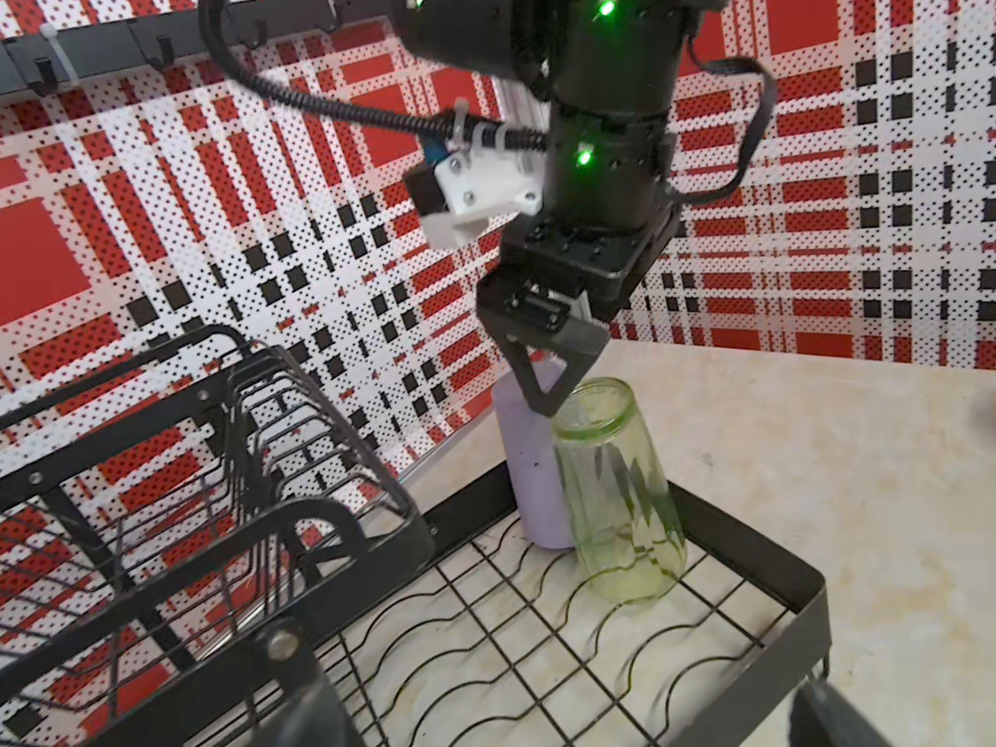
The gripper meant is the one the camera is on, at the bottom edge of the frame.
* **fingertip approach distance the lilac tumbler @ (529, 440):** 33.4 centimeters.
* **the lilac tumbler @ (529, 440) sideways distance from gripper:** Left: 2.3 centimeters.
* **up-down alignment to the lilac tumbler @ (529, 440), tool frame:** Down: 16.4 centimeters.
